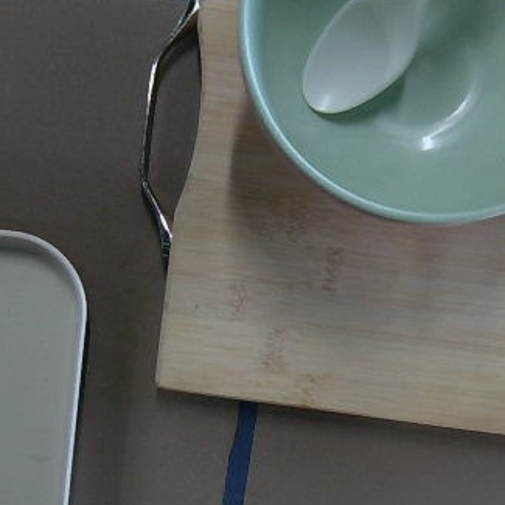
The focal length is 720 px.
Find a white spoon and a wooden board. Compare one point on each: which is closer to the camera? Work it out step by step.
White spoon: at (365, 47), depth ≈ 27.6 cm
Wooden board: at (487, 327), depth ≈ 32.0 cm
Depths: 27.6 < 32.0
Closer: white spoon
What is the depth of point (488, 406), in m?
0.324
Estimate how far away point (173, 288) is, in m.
0.319
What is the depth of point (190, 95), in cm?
32.7
